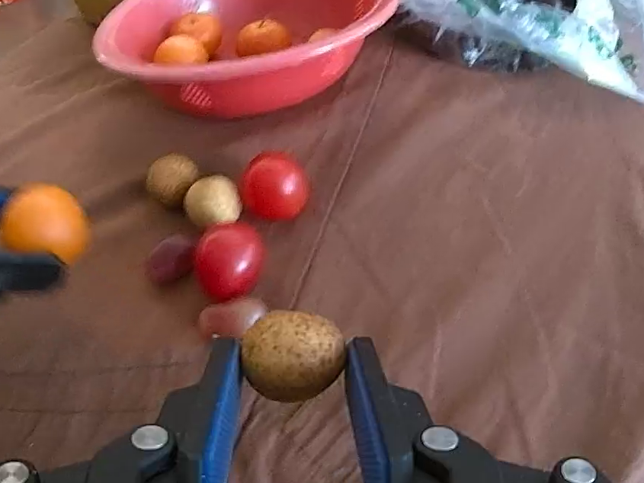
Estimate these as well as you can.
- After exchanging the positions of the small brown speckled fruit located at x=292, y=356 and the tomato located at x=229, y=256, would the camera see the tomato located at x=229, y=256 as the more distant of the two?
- no
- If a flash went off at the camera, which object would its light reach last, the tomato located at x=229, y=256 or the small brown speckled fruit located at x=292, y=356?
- the tomato
